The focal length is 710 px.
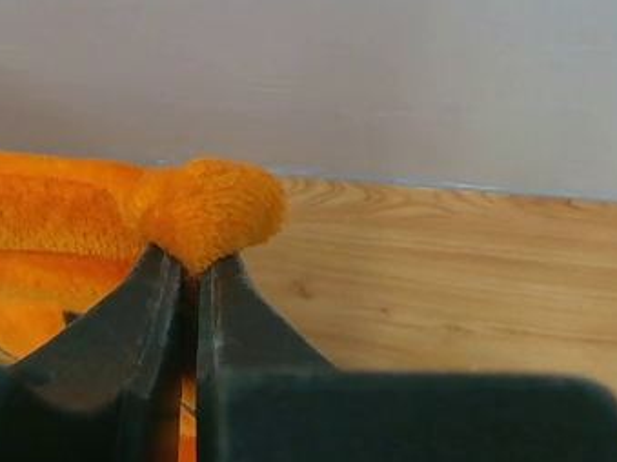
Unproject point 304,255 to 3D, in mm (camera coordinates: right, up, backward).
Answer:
(-4, -16, -508)

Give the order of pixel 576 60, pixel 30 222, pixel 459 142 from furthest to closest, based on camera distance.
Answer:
pixel 459 142, pixel 576 60, pixel 30 222

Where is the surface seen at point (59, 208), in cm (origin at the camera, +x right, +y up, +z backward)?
(-5.6, 0.5, -15.4)

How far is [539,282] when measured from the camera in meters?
0.483

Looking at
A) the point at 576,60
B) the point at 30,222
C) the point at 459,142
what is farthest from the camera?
the point at 459,142

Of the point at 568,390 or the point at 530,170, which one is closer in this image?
the point at 568,390

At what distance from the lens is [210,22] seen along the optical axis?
39.3 cm

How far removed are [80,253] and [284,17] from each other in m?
0.255

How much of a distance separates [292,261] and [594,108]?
8.54 inches

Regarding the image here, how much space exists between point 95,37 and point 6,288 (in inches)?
11.33

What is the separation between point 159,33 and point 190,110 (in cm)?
7.9

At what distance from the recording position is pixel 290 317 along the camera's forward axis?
1.607ft

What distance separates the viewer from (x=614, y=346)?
1.511ft

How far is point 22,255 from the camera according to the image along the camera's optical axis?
165 millimetres

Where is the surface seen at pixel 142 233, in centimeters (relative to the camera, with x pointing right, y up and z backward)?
(-3.3, -0.1, -14.1)

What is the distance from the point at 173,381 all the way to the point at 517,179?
436mm

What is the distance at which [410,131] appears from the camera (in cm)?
46.4

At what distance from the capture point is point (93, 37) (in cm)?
42.0

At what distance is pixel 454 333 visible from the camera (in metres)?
0.474

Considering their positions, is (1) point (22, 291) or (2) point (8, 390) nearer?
(2) point (8, 390)

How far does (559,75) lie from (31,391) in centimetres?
39.7

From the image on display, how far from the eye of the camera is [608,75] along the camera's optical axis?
0.389 metres

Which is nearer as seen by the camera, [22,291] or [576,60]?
[22,291]
